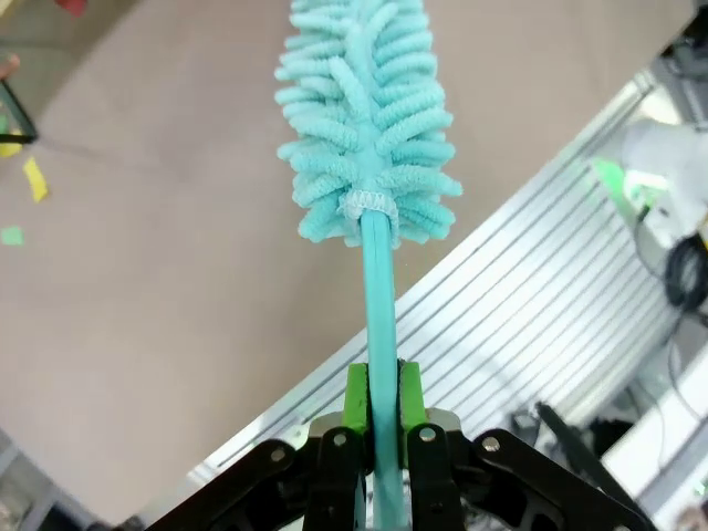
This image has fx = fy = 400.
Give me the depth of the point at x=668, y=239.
54.8 cm
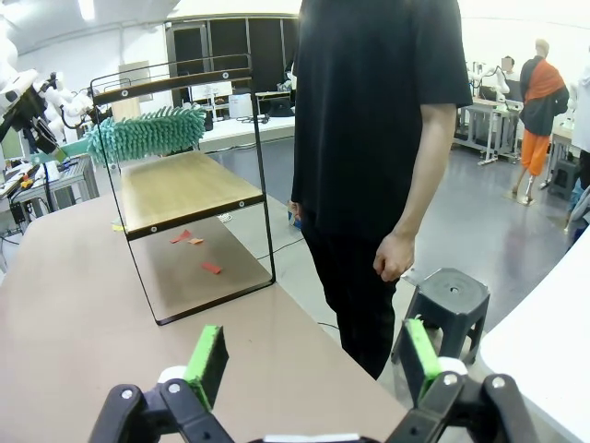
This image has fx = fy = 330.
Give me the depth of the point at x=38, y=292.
55.0 cm
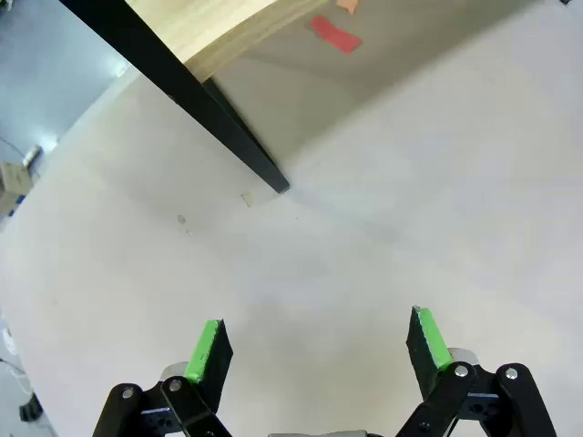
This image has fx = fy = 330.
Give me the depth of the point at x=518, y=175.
22.0 cm
